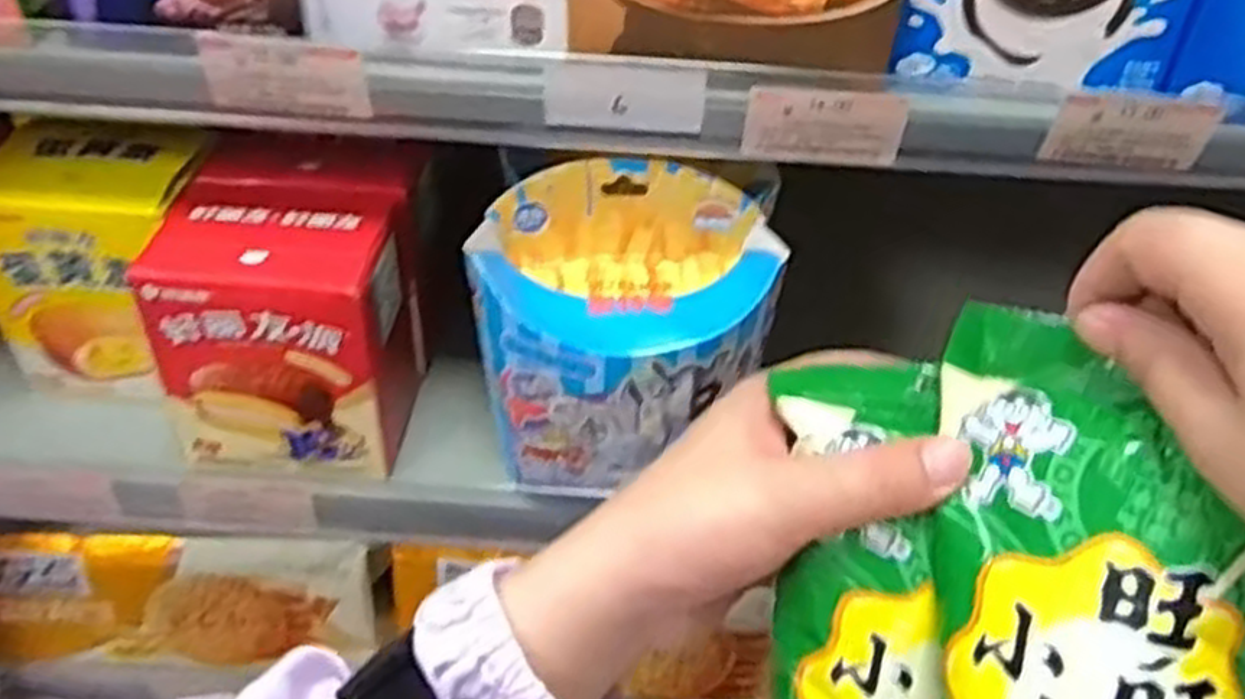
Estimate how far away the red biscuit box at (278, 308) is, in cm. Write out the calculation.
Edges: (275, 137), (275, 470)
Real span ≈ 14.1 cm
Span in the image = 470 - 137 = 333 px
Focal length ≈ 1040 px
Distance from the camera = focal length * real span / span in the image = 1040 * 14.1 / 333 = 44.0 cm
